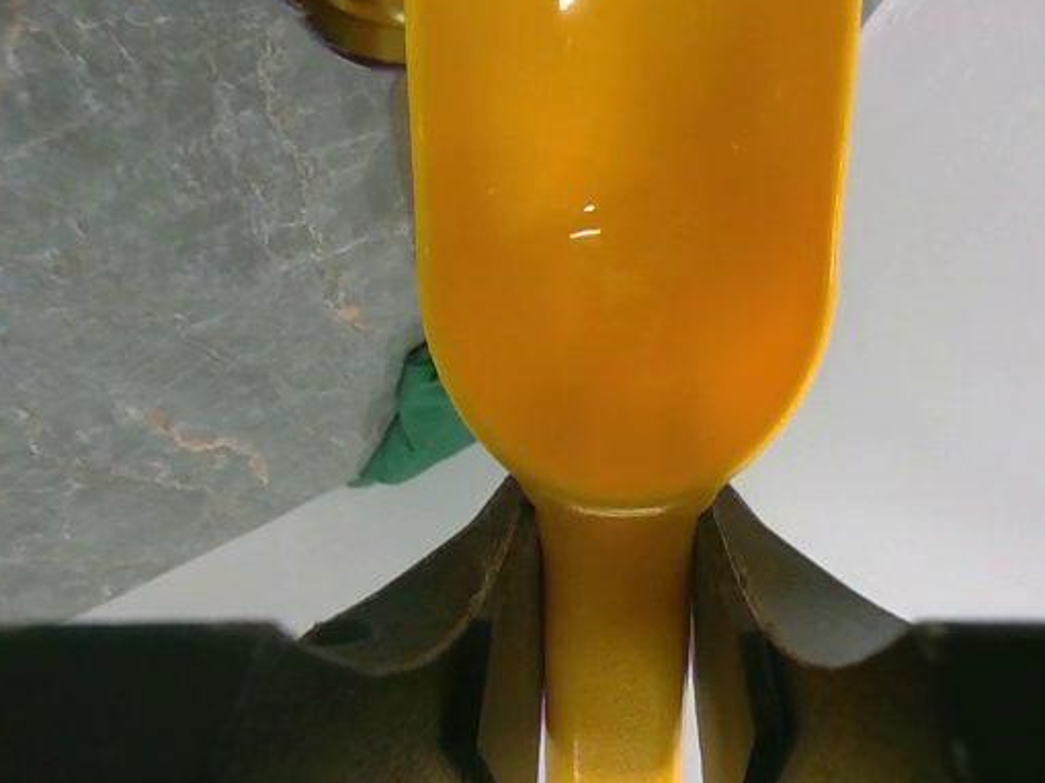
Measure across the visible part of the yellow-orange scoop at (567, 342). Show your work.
Physical span ≈ 5.1 cm
Edges: (429, 342), (824, 342)
Span in the image = 824 - 429 = 395 px
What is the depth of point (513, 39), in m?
0.086
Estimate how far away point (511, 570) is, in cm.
8.9
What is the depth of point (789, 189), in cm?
9.4
